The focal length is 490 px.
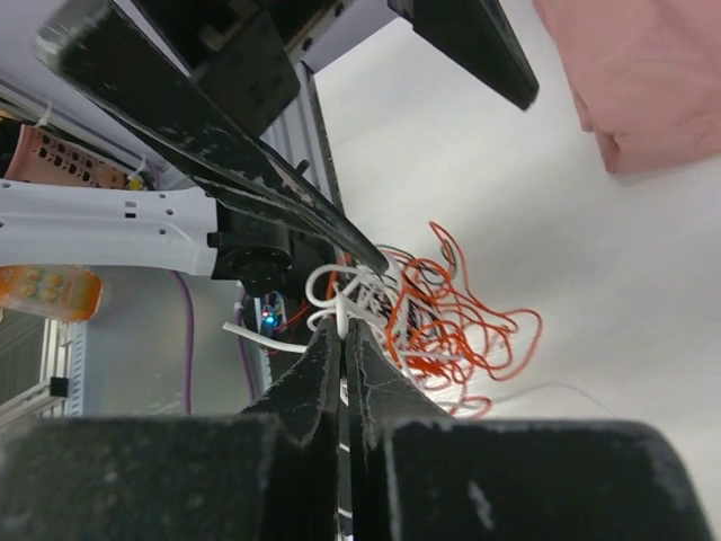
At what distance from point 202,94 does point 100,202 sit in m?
0.287

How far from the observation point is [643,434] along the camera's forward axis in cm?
3.4

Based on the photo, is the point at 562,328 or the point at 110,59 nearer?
the point at 110,59

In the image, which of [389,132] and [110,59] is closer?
[110,59]

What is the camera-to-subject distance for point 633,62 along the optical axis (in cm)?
39.2

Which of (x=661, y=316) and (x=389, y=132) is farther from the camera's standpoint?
(x=389, y=132)

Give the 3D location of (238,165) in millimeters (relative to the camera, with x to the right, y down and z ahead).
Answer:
(-38, -33, 151)

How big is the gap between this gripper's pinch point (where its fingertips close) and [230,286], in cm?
47.4

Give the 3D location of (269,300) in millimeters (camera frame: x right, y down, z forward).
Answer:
(-99, 33, 529)

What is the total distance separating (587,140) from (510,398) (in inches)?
8.95

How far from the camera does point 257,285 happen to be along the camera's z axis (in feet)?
1.442

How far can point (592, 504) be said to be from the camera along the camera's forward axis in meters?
0.031

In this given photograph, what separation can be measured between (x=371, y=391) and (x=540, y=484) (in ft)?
0.191

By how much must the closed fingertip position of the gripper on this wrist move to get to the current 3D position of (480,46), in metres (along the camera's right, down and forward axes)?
(0.049, -0.098, 0.028)

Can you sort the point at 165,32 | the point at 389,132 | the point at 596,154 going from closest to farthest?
the point at 165,32, the point at 596,154, the point at 389,132

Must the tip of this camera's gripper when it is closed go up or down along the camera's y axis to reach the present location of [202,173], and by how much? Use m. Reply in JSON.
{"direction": "up", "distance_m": 0.053}

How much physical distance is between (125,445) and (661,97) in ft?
1.456

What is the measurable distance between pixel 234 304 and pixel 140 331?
179 mm

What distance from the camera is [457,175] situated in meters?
0.476

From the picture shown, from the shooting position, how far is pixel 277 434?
0.123 feet

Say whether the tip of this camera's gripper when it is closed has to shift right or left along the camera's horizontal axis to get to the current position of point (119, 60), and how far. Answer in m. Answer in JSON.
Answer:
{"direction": "left", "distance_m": 0.054}

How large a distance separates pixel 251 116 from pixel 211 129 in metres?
0.055

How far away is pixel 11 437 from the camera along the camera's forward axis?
33 mm

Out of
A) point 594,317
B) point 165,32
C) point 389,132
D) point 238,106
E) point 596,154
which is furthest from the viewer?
point 389,132

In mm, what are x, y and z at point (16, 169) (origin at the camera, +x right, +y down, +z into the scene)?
(-447, -131, 616)

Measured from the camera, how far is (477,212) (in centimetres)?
45.3

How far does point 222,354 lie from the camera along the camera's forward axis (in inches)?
22.48
